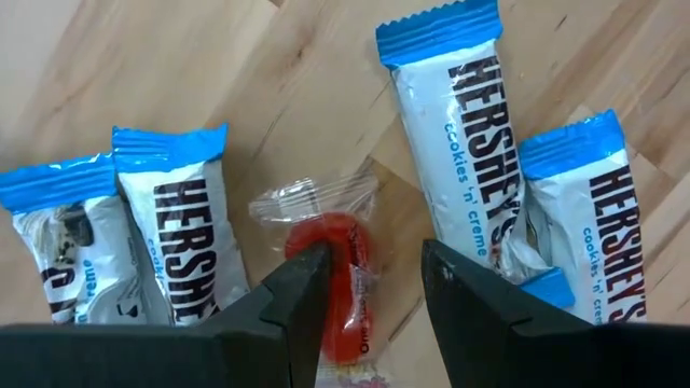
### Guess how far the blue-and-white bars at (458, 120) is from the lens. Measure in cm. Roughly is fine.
9 cm

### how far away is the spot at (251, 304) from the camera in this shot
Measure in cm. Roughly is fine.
7 cm

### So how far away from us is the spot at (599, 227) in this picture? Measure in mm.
96 mm

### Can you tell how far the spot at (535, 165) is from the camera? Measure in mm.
95 mm

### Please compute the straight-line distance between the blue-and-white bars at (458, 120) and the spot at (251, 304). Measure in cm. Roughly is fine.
7 cm

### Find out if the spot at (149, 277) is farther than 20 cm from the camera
No

